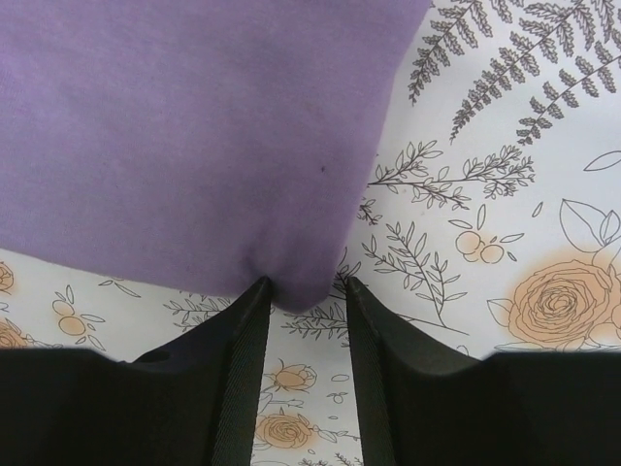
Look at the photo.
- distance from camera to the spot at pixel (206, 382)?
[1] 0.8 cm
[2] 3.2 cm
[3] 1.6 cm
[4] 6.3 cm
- 4
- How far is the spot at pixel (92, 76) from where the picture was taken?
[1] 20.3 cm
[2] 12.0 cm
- 2
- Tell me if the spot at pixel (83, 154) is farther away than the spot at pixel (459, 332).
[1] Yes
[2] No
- 2
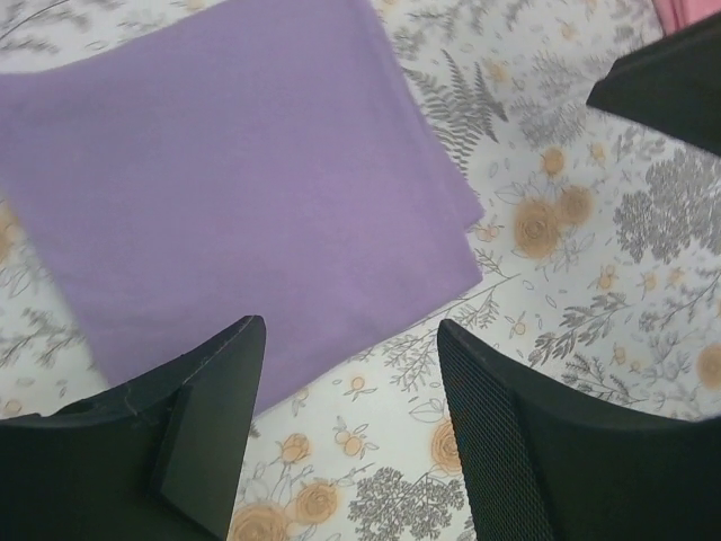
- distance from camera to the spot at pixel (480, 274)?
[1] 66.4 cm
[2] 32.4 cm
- 2
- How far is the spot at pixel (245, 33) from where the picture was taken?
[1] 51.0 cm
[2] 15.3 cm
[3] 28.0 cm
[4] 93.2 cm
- 3
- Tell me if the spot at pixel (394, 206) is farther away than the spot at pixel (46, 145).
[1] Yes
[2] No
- 1
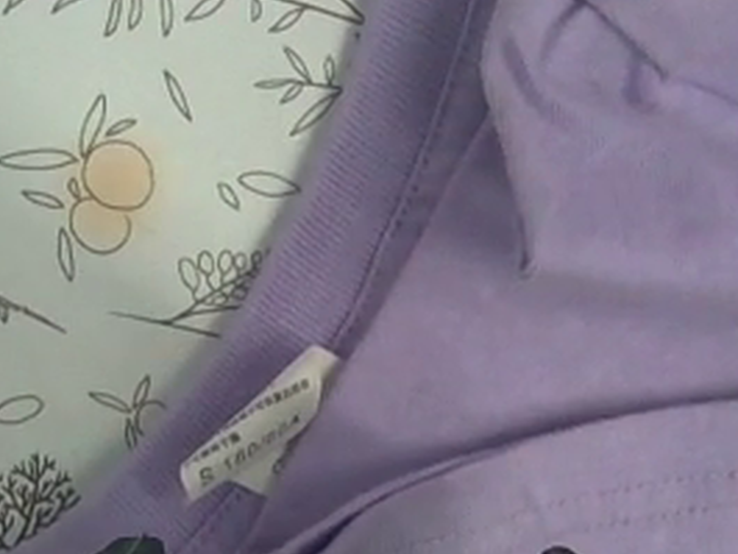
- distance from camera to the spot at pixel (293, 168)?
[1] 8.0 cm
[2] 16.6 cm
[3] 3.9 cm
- 2
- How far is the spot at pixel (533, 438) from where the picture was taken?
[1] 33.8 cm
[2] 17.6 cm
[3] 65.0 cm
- 2
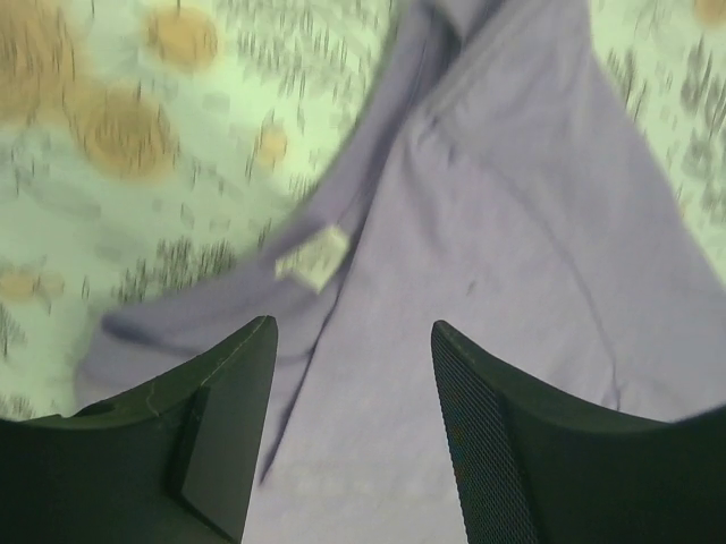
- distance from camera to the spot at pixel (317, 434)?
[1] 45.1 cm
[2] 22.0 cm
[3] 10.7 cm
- 2
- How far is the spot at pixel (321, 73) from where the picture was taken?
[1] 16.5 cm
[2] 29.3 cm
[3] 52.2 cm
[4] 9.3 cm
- 1
